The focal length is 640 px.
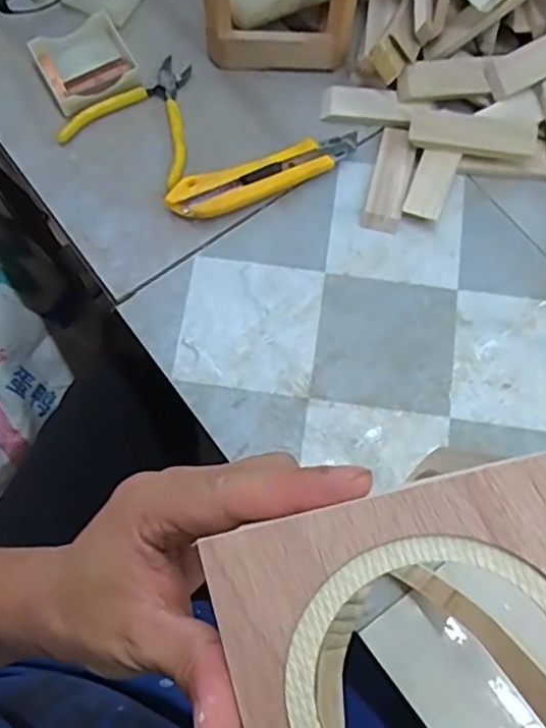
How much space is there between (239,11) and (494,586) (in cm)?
48.8

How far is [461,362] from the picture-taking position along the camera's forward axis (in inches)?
19.42

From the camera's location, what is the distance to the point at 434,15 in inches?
21.58

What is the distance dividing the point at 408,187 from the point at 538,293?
0.132 m

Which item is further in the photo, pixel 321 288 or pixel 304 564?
pixel 321 288

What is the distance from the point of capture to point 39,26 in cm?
55.9

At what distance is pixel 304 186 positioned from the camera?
53.4 cm

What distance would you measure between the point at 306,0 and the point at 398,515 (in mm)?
493

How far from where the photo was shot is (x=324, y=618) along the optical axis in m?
0.199

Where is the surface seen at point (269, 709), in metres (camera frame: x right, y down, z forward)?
(-0.001, 0.107, 0.195)

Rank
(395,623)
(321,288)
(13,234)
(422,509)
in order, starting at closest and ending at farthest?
(422,509) → (395,623) → (321,288) → (13,234)

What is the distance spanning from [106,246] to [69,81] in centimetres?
15.3

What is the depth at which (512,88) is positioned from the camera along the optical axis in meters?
0.539

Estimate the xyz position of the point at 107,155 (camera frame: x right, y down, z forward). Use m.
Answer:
(-0.138, -0.173, 0.542)

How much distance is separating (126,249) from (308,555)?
380mm

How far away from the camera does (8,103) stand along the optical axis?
546 millimetres

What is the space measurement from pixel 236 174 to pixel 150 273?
105 millimetres

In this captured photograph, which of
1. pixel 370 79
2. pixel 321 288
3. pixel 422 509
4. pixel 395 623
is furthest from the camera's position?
pixel 370 79

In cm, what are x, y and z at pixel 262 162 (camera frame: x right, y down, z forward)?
(-0.9, -16.1, 52.6)

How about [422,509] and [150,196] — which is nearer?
[422,509]

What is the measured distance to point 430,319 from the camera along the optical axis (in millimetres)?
506

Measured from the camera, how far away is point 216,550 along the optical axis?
0.662 feet

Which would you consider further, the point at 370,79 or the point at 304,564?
the point at 370,79
